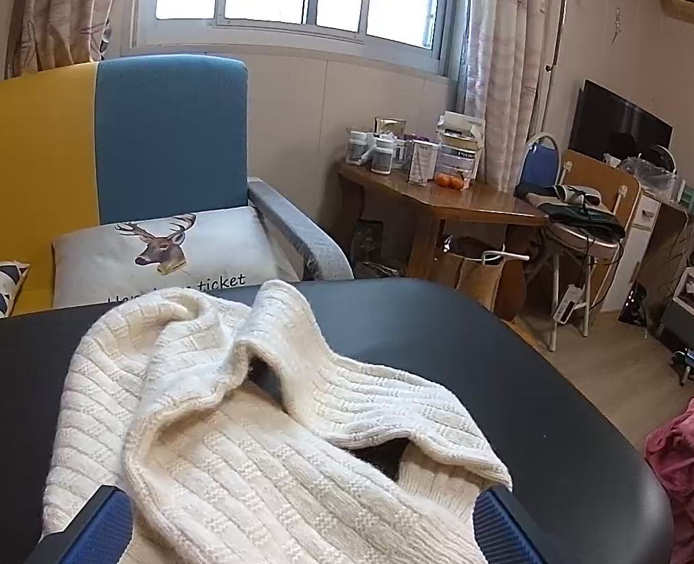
[request] So how much further back is point (304, 165) than point (60, 312), then?
1. 0.99 m
2. 2.01 m
3. 1.41 m
[reply] 1
[request] Quick one: point (631, 245) or point (513, 198), which is farther out from the camera?
1. point (513, 198)
2. point (631, 245)
[reply] 2
[request] How long would a straight line from point (60, 312) to point (304, 165) be?
1. 1.11 m
2. 1.87 m
[reply] 1
[request] Point (513, 198) to point (631, 245), how far?
1. 1.85 m
2. 1.05 m
[reply] 2
[request] In this picture, how far from the camera is point (448, 260)?
1. 0.61 m
2. 1.24 m
[reply] 2
[request] What's the depth of point (536, 106) in this frame?
1. 3.21 m
2. 0.88 m
3. 1.68 m
[reply] 3
[request] From the camera, how far is point (8, 197)?
1. 0.21 m
2. 0.74 m
3. 0.40 m
4. 1.37 m
[reply] 2
[request] need distance point (536, 106) to point (8, 197)
1. 1.30 m
2. 4.54 m
3. 1.98 m
4. 2.99 m
[reply] 3
